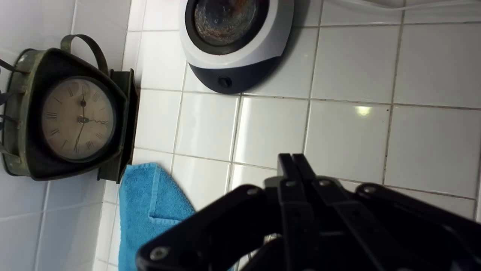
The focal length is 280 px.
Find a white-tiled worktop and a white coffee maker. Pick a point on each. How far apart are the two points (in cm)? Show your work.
White-tiled worktop: pixel (349, 139), depth: about 39.2 cm
White coffee maker: pixel (240, 56), depth: about 40.2 cm
Offset across the image: about 19.6 cm
Depth offset = 40.2 - 39.2 = 1.0 cm
Total distance = sqrt(offset across the image^2 + depth offset^2) = sqrt(19.6^2 + 1.0^2) = 19.6 cm
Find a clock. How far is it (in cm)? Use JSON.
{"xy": [79, 118], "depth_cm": 42.6}
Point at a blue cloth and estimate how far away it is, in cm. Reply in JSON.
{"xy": [146, 222], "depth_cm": 49.4}
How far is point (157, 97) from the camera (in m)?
0.514
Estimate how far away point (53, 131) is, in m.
0.390
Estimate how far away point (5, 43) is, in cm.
36.2
